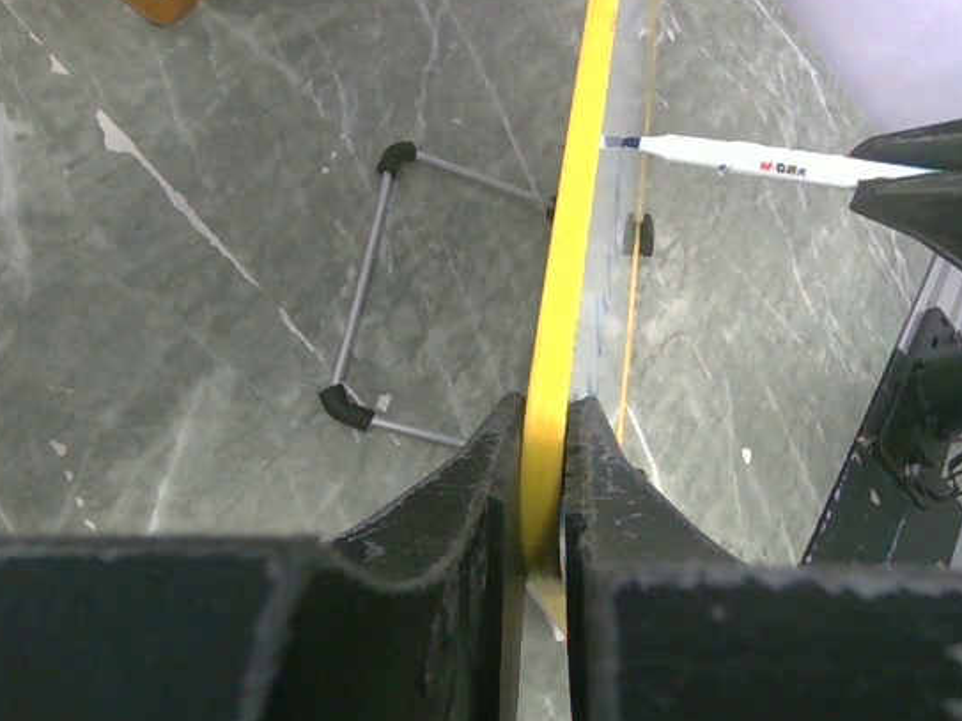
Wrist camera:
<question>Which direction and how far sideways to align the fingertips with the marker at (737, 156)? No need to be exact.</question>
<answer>0.05 m right.</answer>
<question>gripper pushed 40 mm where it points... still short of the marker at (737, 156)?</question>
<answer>Yes.</answer>
